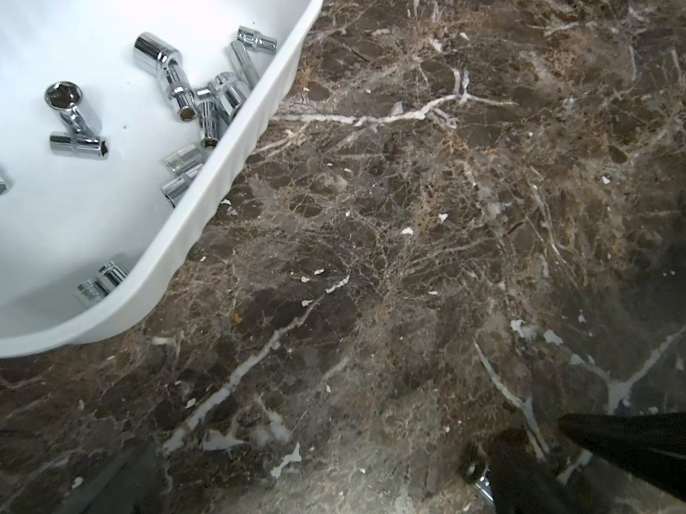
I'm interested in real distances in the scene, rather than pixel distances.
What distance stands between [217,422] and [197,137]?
154mm

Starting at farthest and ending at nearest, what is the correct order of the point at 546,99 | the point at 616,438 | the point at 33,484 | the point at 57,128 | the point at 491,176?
the point at 546,99 → the point at 491,176 → the point at 57,128 → the point at 616,438 → the point at 33,484

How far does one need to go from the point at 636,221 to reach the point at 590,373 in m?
0.126

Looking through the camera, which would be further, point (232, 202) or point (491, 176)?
point (491, 176)

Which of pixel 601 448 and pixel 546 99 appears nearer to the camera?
pixel 601 448

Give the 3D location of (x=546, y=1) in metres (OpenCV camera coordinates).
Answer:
(0.189, -0.224, 0.342)

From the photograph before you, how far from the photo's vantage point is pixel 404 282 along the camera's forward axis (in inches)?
8.64

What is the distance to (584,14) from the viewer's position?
1.145 feet

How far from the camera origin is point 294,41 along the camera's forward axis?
0.172 meters

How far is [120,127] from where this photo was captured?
0.673ft

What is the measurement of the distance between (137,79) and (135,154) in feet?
0.165

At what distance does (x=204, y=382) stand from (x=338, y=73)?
21.4cm

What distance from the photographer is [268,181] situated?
0.221 meters

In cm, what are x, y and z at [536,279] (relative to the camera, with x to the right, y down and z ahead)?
(13.0, 1.4, 24.2)

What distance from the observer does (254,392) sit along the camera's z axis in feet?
0.593

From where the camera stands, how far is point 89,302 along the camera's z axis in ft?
0.545

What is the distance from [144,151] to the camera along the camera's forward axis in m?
0.204

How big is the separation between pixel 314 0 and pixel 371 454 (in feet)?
0.727

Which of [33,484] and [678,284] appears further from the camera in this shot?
[678,284]

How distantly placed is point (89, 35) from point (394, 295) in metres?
0.242

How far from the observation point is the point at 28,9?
0.192 meters

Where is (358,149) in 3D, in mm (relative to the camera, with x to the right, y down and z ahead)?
(10, -68, 243)

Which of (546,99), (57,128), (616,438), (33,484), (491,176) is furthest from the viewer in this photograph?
(546,99)
